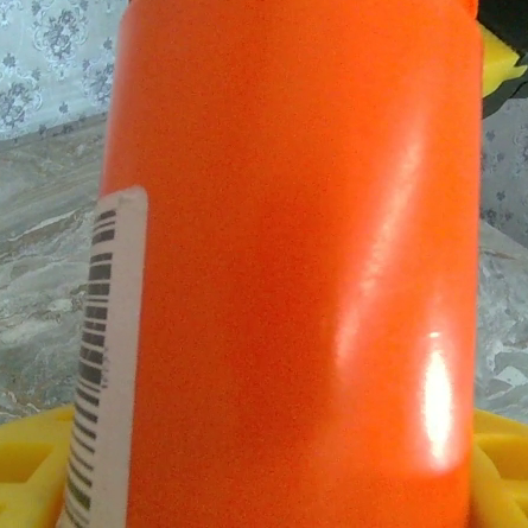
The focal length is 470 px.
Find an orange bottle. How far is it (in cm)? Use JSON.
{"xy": [291, 169], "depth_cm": 5.1}
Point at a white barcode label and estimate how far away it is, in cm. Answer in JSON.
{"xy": [105, 400], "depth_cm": 5.6}
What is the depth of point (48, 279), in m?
0.37
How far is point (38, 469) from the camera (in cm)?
6.3
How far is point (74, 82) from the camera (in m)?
0.51
